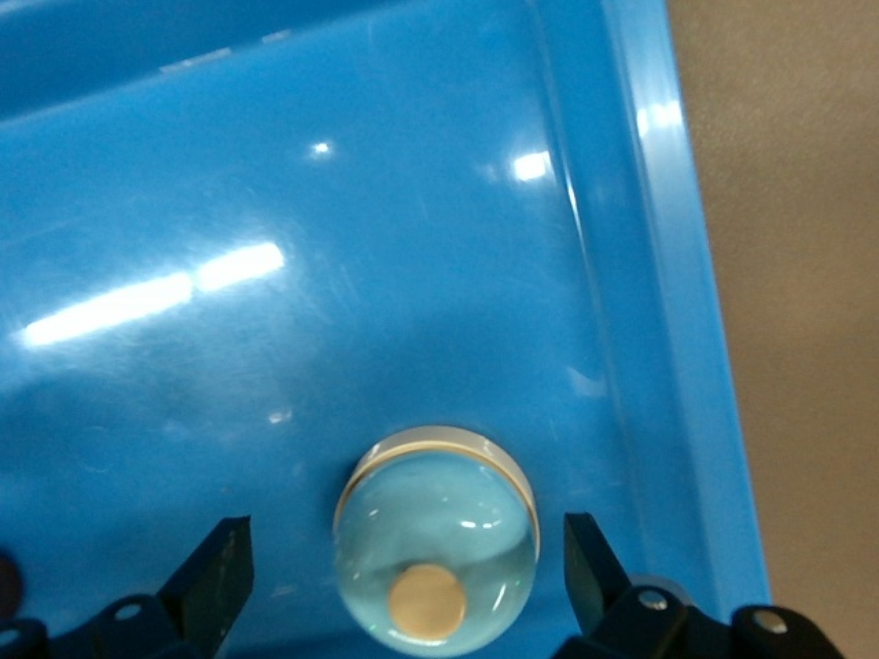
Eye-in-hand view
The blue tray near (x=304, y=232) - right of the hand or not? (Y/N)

N.

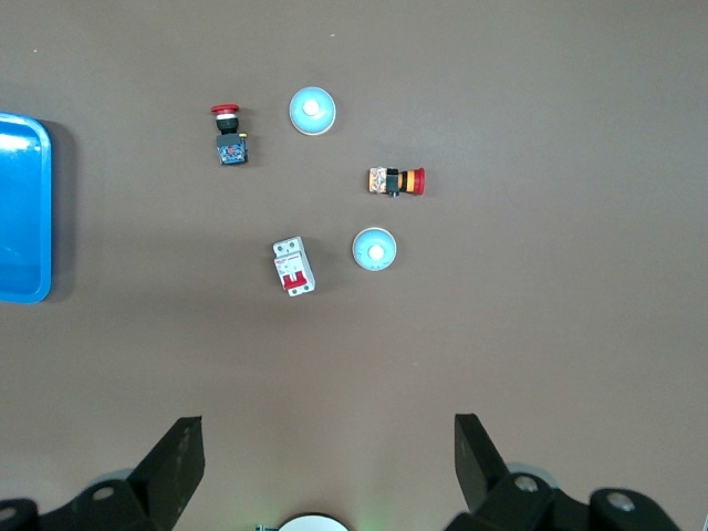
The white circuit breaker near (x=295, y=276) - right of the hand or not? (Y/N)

N.

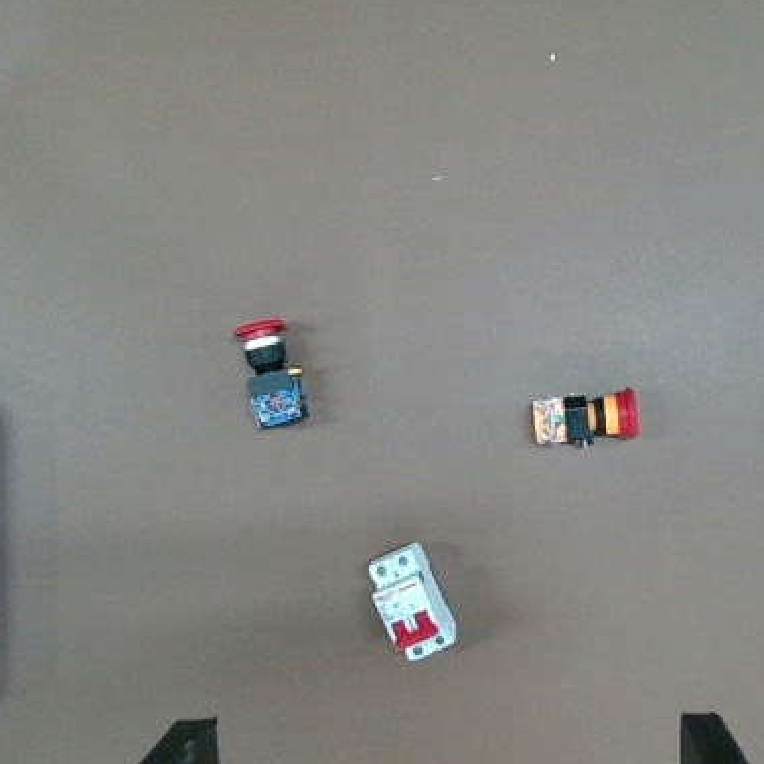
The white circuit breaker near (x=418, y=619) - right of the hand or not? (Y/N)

N.

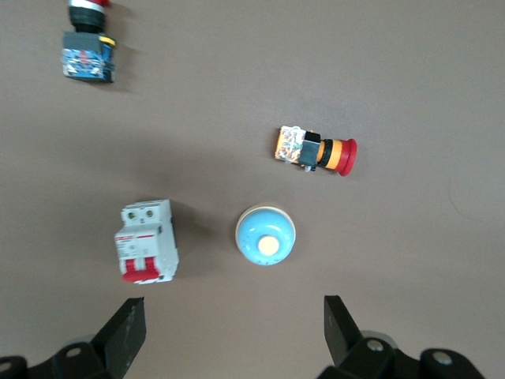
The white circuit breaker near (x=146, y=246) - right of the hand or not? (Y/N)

N.

